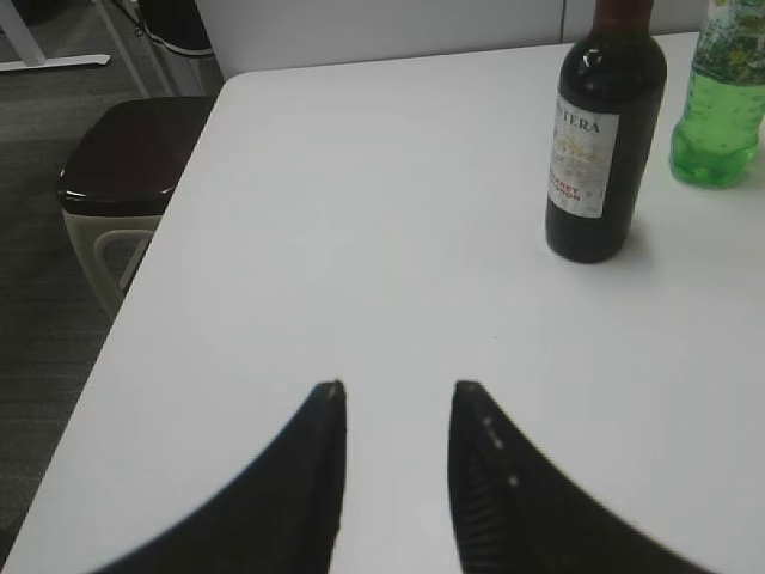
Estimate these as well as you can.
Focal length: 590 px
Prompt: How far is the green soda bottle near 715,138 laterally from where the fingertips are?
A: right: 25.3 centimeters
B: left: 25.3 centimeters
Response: A: right: 25.3 centimeters

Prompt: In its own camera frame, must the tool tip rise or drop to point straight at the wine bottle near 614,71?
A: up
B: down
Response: A: up

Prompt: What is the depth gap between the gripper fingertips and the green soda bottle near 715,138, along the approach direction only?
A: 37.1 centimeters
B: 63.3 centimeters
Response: A: 37.1 centimeters

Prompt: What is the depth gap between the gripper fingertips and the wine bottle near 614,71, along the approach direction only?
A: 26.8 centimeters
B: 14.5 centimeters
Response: A: 26.8 centimeters

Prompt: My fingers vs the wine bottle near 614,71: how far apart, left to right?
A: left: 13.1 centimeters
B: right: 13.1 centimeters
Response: B: right: 13.1 centimeters

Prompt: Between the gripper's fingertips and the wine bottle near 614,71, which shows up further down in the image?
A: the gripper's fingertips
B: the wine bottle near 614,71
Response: A: the gripper's fingertips

